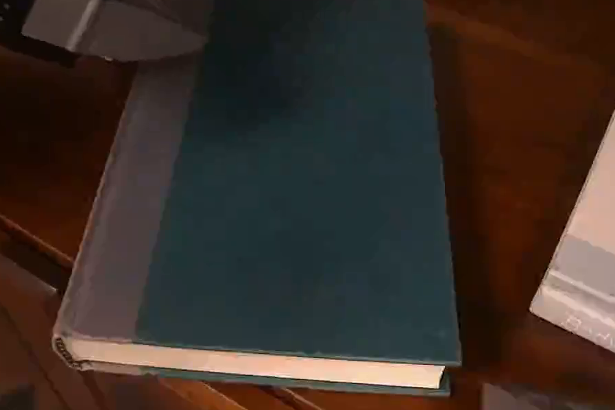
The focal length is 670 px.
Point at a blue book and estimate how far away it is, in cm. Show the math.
Location: (266, 240)
Opposite edges: (104, 175), (444, 195)
Size in pixels = √((444 − 104)² + (195 − 175)²) = 341 px
Real size ≈ 15.8 cm
Depth = focal length × real size / size in pixels = 670 × 15.8 / 341 = 31.0 cm
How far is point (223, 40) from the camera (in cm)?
37.5
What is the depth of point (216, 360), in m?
0.265
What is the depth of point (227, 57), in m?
0.366
